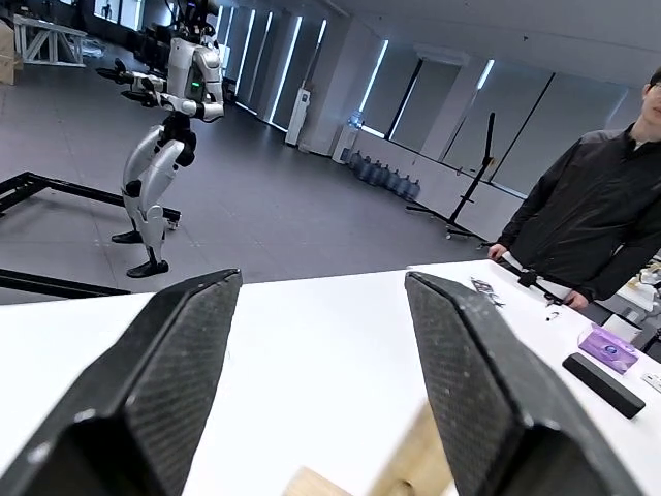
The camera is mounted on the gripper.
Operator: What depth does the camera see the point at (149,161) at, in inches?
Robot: 63 inches
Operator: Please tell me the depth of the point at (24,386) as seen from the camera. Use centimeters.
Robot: 29 centimeters
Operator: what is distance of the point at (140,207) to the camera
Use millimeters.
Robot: 1499 millimeters
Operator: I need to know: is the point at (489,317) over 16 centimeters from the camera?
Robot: no
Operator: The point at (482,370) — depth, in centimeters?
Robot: 6 centimeters
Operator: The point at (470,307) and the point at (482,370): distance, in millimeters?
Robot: 15 millimeters
